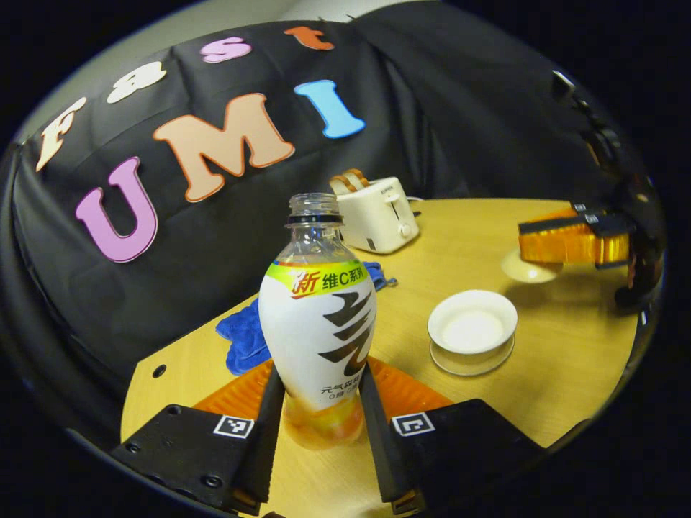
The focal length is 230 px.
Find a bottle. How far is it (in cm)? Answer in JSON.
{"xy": [316, 303], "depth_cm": 9.0}
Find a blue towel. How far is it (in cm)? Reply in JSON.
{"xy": [239, 326], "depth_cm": 39.6}
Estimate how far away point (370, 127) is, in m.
0.706
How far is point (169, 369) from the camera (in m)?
0.389
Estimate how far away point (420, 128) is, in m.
0.753
